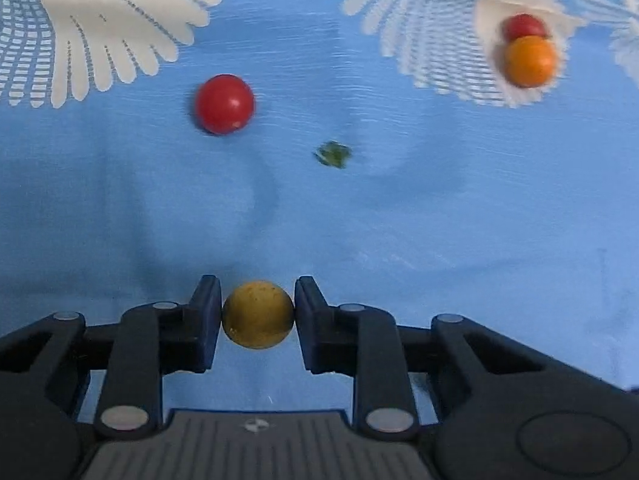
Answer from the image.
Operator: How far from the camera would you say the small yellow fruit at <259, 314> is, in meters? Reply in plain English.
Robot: Roughly 0.132 metres.
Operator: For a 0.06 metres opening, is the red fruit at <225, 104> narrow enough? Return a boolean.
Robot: true
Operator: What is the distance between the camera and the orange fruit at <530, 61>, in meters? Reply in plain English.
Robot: 0.266 metres or so.
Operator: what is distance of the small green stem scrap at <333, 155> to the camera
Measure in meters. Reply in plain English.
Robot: It's 0.241 metres away.
